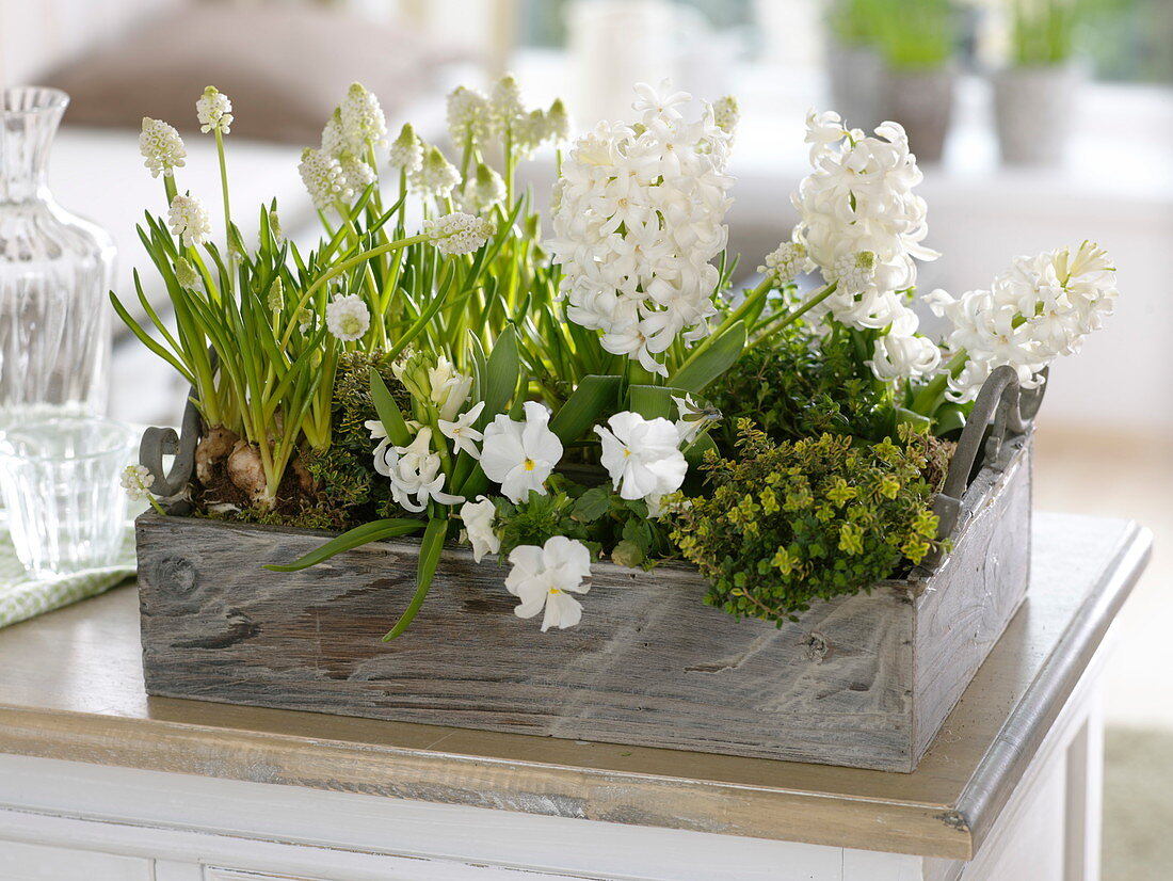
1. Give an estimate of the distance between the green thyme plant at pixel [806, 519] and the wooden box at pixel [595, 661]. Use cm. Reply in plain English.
Straight-line distance, the green thyme plant at pixel [806, 519] to the wooden box at pixel [595, 661]: 13.5 cm.
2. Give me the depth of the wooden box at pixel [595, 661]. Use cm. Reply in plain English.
The wooden box at pixel [595, 661] appears at a camera distance of 113.9 cm.
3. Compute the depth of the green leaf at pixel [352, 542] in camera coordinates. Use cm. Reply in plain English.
The estimated depth of the green leaf at pixel [352, 542] from the camera is 113.9 cm.
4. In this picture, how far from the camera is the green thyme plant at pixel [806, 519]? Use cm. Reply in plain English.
The green thyme plant at pixel [806, 519] has a depth from the camera of 108.0 cm.
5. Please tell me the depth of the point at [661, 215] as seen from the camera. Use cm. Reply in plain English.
Relative to the camera, the point at [661, 215] sits at a depth of 112.5 cm.
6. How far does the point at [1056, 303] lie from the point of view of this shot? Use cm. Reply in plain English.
From the viewpoint of this photo, the point at [1056, 303] is 115.8 cm away.
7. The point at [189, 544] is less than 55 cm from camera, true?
no
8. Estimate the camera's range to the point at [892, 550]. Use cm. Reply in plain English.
In camera coordinates, the point at [892, 550] has a depth of 107.7 cm.
